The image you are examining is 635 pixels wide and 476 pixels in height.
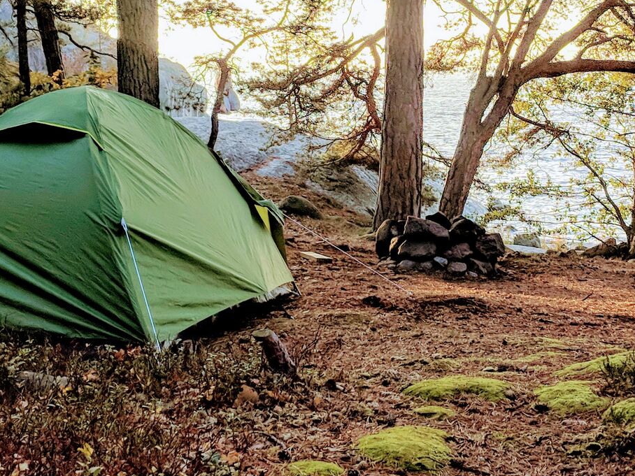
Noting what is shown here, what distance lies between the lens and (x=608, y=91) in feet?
50.6

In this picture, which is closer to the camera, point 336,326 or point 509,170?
point 336,326

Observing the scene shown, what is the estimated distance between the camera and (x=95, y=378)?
17.0 feet

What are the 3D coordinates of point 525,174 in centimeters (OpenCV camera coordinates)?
(498, -155, 1698)

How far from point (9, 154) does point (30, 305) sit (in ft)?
4.84

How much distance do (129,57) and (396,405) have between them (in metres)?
7.46

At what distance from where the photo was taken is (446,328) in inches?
292

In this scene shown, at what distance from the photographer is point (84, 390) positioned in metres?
4.90

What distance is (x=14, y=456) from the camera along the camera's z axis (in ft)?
11.5

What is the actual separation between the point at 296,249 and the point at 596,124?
8411mm

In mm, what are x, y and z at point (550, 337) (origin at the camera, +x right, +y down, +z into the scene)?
(2214, 910, 6924)

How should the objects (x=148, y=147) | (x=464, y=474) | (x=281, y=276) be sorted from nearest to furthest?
(x=464, y=474) → (x=148, y=147) → (x=281, y=276)

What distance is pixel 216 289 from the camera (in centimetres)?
711

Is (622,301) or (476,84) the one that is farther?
(476,84)

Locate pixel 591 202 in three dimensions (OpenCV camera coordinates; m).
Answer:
(6.61, -0.88, 17.11)

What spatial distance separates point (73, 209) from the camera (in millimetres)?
6449

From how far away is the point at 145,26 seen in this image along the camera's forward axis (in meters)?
10.6

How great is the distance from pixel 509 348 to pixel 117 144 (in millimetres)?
4063

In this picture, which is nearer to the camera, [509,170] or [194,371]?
[194,371]

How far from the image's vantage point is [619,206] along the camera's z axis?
16936 mm

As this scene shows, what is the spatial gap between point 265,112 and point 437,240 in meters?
4.54

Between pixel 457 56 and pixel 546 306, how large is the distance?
678cm

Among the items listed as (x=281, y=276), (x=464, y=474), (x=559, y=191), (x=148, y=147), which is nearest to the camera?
(x=464, y=474)
